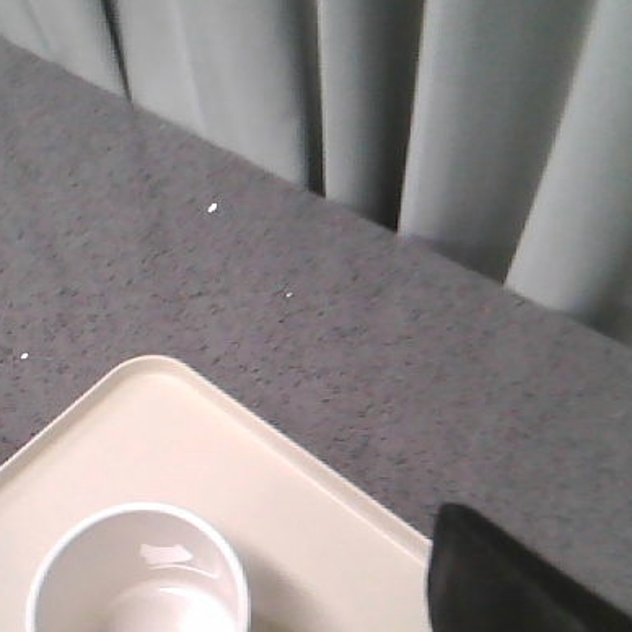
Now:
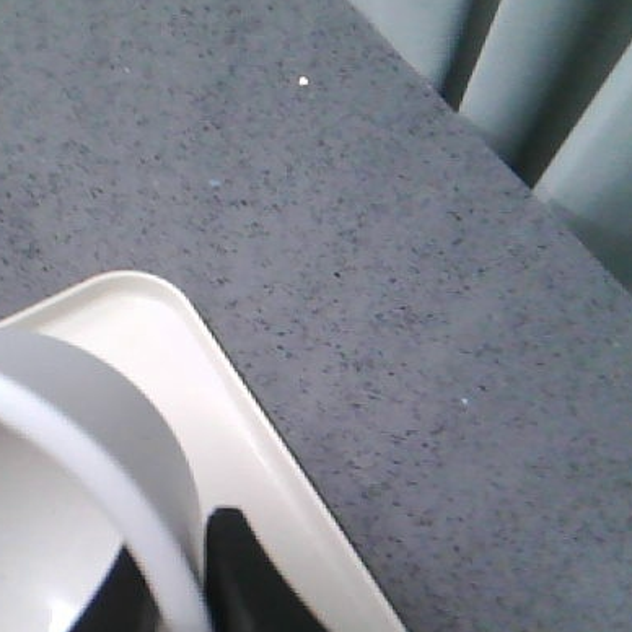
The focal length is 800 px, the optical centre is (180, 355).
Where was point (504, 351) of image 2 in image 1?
[413, 335]
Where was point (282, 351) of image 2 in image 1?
[261, 381]
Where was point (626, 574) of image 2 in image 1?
[548, 451]
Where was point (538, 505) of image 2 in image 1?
[473, 426]
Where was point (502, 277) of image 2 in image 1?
[395, 290]
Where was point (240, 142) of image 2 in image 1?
[183, 257]
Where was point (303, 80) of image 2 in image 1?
[213, 206]
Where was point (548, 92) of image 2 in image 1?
[380, 165]
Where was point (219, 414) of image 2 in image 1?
[232, 434]
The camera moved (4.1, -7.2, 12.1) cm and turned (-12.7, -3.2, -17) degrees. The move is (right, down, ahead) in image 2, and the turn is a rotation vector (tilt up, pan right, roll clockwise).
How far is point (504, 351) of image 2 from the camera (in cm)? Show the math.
In image 1: (413, 335)
Lens distortion: small
Corrected for the turn = (413, 335) rotated by (12.7, 3.2, 17) degrees = (490, 234)
Shift in y = 234 - 351 = -117 px
Pixels from centre = 234 - 355 = -121 px
Depth = (focal length × move down - pixels from centre × move ahead) / shift = (800 × (-7.2) - (-121) × 12.1) / (-117) = (-5760 - (-1464.1)) / (-117) = -4295.9 / (-117) = 36.7 cm
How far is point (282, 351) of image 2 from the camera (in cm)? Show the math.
In image 1: (261, 381)
Lens distortion: small
Corrected for the turn = (261, 381) rotated by (12.7, 3.2, 17) degrees = (323, 234)
Shift in y = 234 - 351 = -117 px
Pixels from centre = 234 - 355 = -121 px
Depth = (focal length × move down - pixels from centre × move ahead) / shift = (800 × (-7.2) - (-121) × 12.1) / (-117) = (-5760 - (-1464.1)) / (-117) = -4295.9 / (-117) = 36.7 cm
